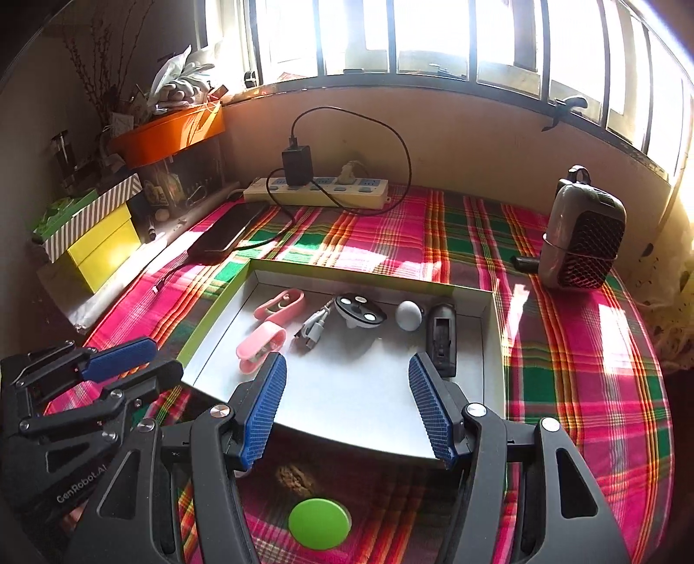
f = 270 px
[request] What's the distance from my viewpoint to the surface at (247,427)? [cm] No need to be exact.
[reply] I'd estimate 7 cm.
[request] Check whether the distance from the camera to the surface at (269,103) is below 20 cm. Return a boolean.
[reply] false
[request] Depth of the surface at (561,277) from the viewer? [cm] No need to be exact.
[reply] The camera is 23 cm from the surface at (561,277).
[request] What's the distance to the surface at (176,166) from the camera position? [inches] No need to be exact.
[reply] Somewhere near 16 in.
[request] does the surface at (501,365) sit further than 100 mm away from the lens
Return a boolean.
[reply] true
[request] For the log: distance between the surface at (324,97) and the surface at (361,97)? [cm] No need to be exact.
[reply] roughly 7 cm
